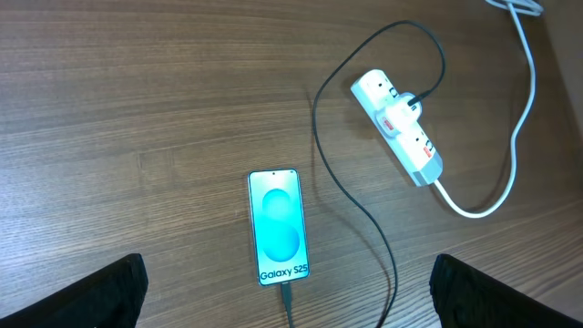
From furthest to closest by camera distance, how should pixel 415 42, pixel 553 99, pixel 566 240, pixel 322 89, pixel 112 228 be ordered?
pixel 553 99
pixel 566 240
pixel 415 42
pixel 322 89
pixel 112 228

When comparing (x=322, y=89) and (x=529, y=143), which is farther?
(x=529, y=143)

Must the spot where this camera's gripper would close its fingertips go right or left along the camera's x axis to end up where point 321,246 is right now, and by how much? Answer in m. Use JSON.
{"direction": "right", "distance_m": 0.041}

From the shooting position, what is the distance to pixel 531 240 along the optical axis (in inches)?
22.71

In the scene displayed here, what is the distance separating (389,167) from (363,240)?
12.9cm

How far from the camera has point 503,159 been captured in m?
0.59

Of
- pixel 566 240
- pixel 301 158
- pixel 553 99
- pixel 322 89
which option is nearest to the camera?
pixel 301 158

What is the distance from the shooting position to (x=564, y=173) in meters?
0.66

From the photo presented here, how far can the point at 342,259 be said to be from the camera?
0.42 m

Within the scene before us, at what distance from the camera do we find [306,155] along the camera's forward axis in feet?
1.42

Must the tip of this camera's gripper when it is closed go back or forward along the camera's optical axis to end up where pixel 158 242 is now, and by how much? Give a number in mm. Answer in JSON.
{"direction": "forward", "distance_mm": 247}

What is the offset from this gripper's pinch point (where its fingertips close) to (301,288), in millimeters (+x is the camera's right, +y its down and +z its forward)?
(13, 131, 297)

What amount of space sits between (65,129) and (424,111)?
1.769ft

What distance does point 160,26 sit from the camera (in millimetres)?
390

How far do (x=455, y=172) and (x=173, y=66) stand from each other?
49.7 centimetres

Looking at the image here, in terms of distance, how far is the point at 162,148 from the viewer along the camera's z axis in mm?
363

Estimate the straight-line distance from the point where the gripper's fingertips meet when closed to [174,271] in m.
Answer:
0.30

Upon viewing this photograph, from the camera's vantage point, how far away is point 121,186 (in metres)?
0.34

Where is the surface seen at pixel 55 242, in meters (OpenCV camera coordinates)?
(-0.249, 0.082, 0.307)

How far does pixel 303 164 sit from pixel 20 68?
13.80 inches

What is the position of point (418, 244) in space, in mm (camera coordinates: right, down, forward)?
(204, 129, 475)

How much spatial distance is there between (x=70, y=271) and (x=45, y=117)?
0.556 feet

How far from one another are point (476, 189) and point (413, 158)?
179mm

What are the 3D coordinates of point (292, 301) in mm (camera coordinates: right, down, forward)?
(1, 178, 385)

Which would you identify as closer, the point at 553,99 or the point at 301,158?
the point at 301,158

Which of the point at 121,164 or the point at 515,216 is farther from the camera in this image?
the point at 515,216

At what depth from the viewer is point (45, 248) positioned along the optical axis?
0.30 metres
